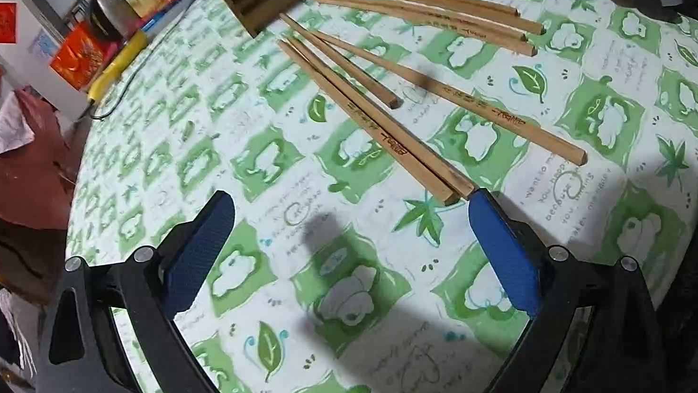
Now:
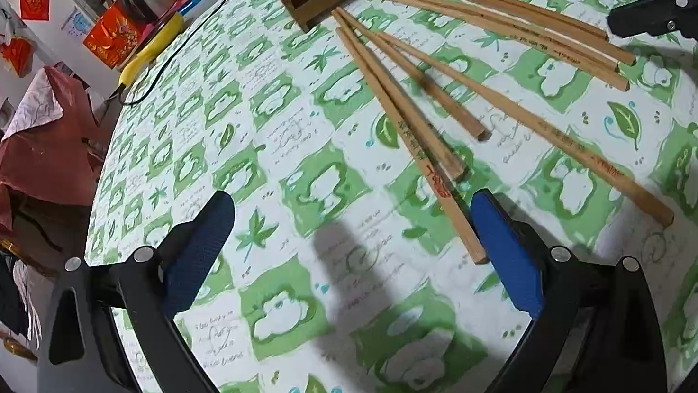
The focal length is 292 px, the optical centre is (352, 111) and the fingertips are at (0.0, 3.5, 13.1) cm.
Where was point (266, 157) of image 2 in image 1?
[220, 143]
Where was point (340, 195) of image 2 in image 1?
[279, 164]
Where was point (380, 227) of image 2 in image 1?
[311, 185]
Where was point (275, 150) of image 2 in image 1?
[227, 136]
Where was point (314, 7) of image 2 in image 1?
[261, 15]
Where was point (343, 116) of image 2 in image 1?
[282, 102]
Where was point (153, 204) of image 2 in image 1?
[125, 199]
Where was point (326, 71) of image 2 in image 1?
[269, 68]
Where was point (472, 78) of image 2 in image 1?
[388, 60]
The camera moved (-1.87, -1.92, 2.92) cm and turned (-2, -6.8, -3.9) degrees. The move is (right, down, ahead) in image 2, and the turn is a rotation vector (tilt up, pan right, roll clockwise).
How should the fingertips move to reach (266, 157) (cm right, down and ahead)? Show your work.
Match in image 1: (220, 143)
Lens distortion: small
Corrected for the turn = (220, 143) rotated by (2, 6.8, 3.9) degrees = (259, 124)
Parallax in y = 124 - 157 = -33 px
Pixels from centre = 124 - 111 = 13 px
Depth = (focal length * move down - pixels from centre * move ahead) / parallax = (292 * (-1.92) - 13 * 2.92) / (-33) = (-560.64 - 37.96) / (-33) = -598.6 / (-33) = 18.1 cm
Right of the camera ≈ -5.6 cm
Down from the camera ≈ 3.0 cm
From the fingertips = (right, down, depth) - fingertips = (-5.6, 3.0, 18.1) - (0.0, 3.5, 13.1) = (-5.6, -0.5, 5.0) cm
Between the fingers? no
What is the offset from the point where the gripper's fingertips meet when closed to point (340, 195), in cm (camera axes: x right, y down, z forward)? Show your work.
Match in image 1: (279, 164)
Lens distortion: small
Corrected for the turn = (279, 164) rotated by (2, 6.8, 3.9) degrees = (312, 149)
Parallax in y = 149 - 195 = -46 px
Pixels from centre = 149 - 111 = 38 px
Depth = (focal length * move down - pixels from centre * move ahead) / parallax = (292 * (-1.92) - 38 * 2.92) / (-46) = (-560.64 - 110.96) / (-46) = -671.6 / (-46) = 14.6 cm
Right of the camera = (x - centre x) * depth / focal length = (340 - 352) * 14.6 / 292 = -0.6 cm
Down from the camera = (y - centre y) * depth / focal length = (195 - 111) * 14.6 / 292 = 4.2 cm
From the fingertips = (right, down, depth) - fingertips = (-0.6, 4.2, 14.6) - (0.0, 3.5, 13.1) = (-0.6, 0.7, 1.5) cm
Between the fingers? maybe
